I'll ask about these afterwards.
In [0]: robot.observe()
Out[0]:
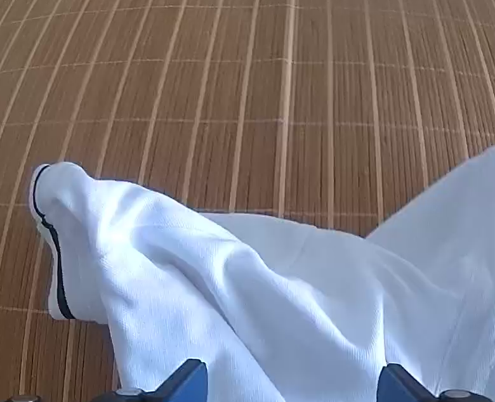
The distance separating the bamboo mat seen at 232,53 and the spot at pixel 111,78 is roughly 8.0 cm.
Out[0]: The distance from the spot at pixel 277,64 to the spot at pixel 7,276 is 20.6 cm.
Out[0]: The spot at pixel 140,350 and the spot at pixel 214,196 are 10.8 cm apart.
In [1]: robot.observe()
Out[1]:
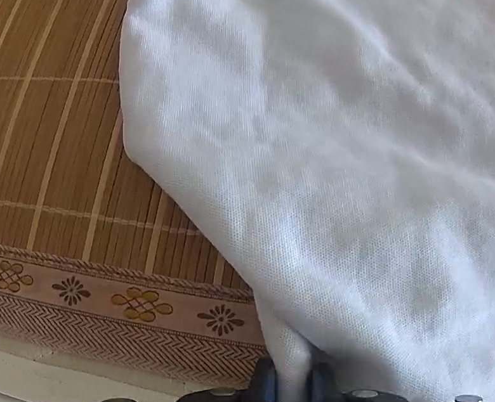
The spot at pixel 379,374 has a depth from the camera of 12.5 cm.
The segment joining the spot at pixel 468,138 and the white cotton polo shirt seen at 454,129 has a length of 0.5 cm.
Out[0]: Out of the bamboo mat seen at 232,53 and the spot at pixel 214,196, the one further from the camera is the bamboo mat seen at 232,53.
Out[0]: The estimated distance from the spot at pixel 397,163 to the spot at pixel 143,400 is 20.3 cm.
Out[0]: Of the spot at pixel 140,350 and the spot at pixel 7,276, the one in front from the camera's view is the spot at pixel 140,350.
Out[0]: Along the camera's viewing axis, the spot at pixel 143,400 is 10.2 cm out.
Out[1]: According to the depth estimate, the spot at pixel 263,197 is 13.8 cm from the camera.
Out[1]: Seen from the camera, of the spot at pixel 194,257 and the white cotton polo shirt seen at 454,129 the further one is the spot at pixel 194,257.
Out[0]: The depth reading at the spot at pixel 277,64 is 29.6 cm.
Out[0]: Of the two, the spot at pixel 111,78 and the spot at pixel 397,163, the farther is the spot at pixel 111,78.
